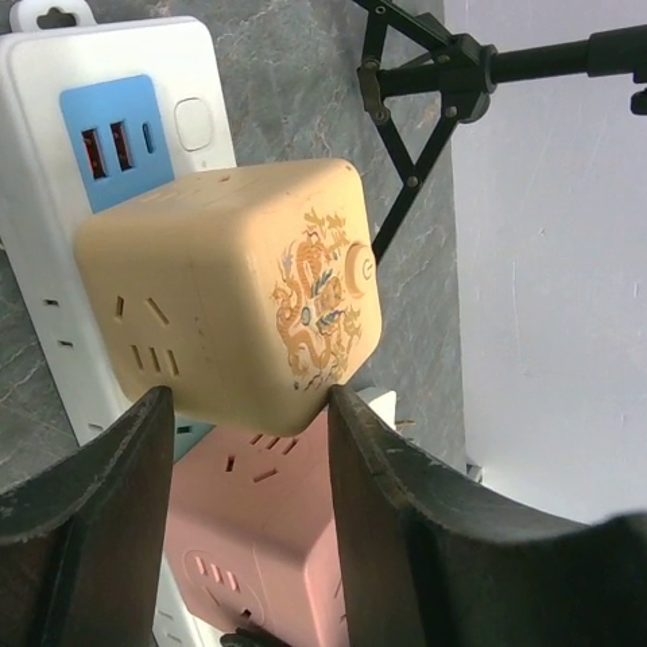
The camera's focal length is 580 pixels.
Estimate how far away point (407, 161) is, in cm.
31.5
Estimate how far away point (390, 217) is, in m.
0.330
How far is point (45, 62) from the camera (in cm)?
13.6
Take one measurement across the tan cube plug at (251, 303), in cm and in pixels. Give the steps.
Actual span ≈ 7.4 cm
Edges: (99, 324), (377, 286)
Span in the image = √((377 − 99)² + (324 − 286)²) = 281 px
